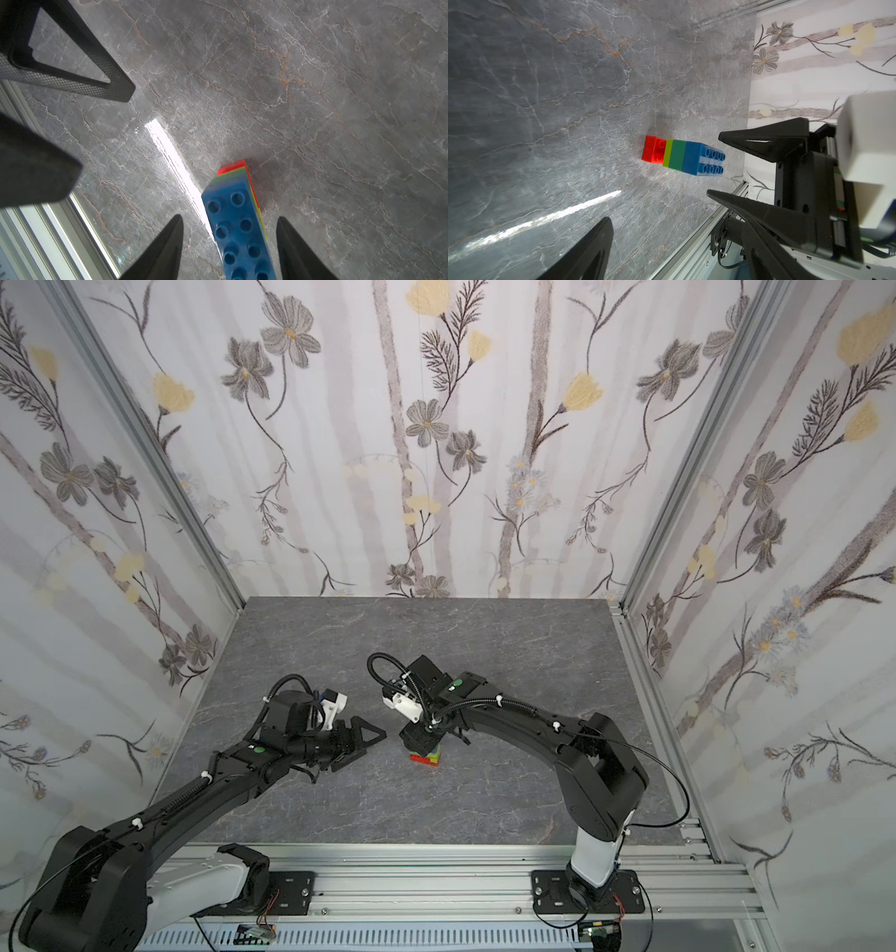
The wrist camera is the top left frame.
Q1. gripper to the blue brick seen at (238, 232) move?? left right up down fwd back
(in mm) Answer in JSON. Use signs: + is right and up and forward.
A1. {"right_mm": 7, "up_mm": -8, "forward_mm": 1}

